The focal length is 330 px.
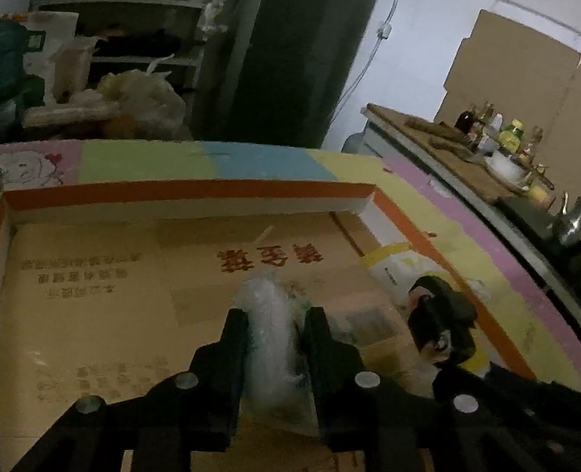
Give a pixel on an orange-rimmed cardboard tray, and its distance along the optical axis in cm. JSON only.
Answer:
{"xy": [186, 188], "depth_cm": 20.9}

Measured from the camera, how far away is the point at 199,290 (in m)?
0.18

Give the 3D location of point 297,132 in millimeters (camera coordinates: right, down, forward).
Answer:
(51, -675, 2055)

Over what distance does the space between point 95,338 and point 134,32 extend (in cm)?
199.5

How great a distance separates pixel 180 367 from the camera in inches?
5.49

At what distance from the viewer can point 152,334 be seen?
0.15m

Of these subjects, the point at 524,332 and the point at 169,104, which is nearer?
the point at 524,332

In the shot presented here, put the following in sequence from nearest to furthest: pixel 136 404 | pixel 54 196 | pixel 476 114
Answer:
pixel 136 404 → pixel 54 196 → pixel 476 114

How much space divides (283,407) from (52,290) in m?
0.14

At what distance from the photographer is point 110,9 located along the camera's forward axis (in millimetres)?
1292

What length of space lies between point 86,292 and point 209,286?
73 mm

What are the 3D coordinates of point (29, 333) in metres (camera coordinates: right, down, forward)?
(-0.132, 0.050, 0.120)

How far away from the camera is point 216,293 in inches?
7.13

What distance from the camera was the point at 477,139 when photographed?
47.00 inches

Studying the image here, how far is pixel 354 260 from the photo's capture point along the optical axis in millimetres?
244

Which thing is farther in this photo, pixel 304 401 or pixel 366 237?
pixel 366 237

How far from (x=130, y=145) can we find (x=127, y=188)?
136 mm

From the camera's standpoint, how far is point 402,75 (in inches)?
62.51
